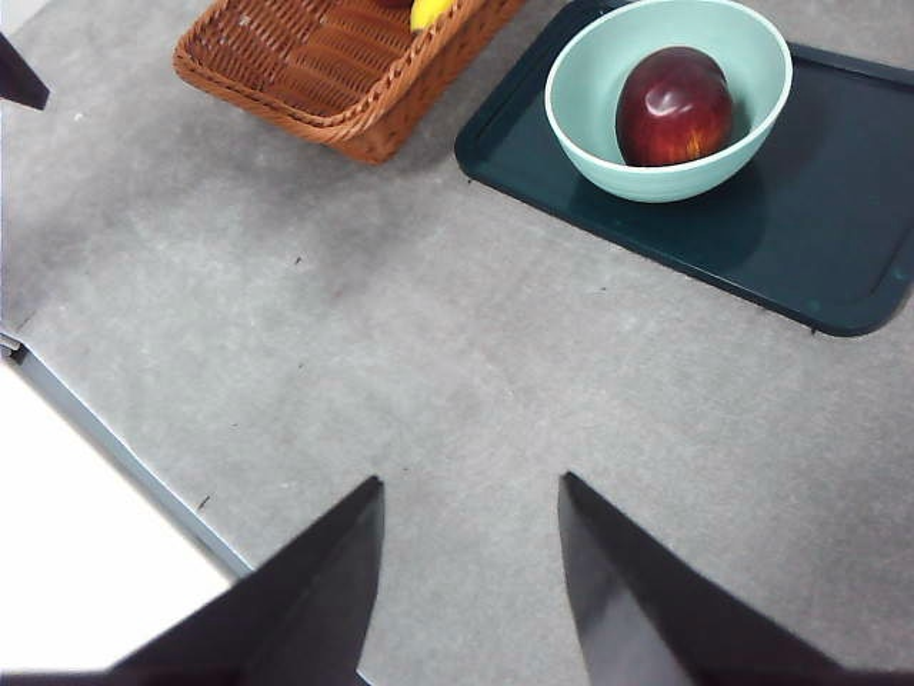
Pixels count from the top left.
Q1. how far sideways is the teal bowl near (x=593, y=89) from the tool tip
A1. 7.1 centimeters right, approximately.

Q2. Going 23 centimeters along the direction the fingers point: short of the teal bowl near (x=593, y=89) still?
A2. Yep

Q3. Where does the dark tray near (x=843, y=213) sit laterally compared with the fingertips?
A3. It comes to 19.1 centimeters right.

Q4. how much further does the gripper need to advance to be level with the dark tray near (x=843, y=213)
A4. Still 22.7 centimeters.

